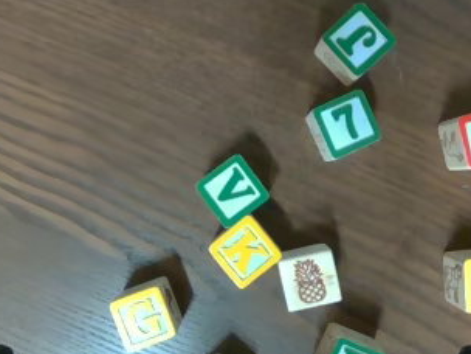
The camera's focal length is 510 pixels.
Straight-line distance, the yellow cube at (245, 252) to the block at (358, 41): 13.0 centimetres.
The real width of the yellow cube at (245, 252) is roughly 3.0 centimetres.
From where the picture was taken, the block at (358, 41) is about 27.2 centimetres away.
